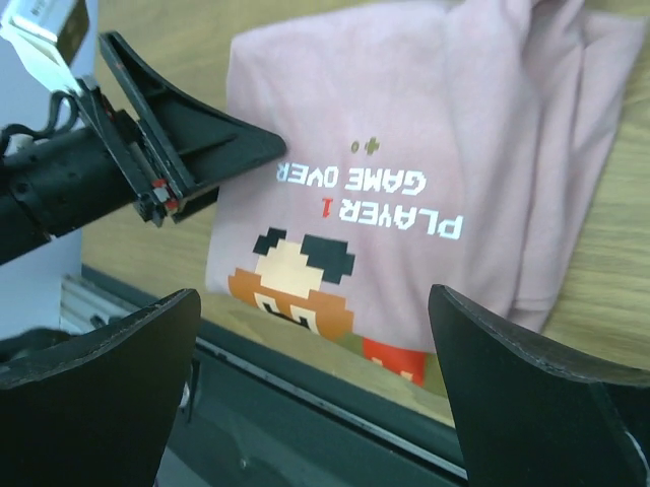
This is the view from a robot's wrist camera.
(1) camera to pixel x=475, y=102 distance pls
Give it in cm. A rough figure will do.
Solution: 20 cm.
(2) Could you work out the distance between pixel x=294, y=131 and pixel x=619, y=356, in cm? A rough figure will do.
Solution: 24 cm.
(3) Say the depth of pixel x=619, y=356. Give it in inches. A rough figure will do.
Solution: 8 in.
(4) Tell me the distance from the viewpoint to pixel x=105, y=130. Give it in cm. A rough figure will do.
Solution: 23 cm.
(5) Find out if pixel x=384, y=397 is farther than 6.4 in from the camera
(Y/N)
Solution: Y.
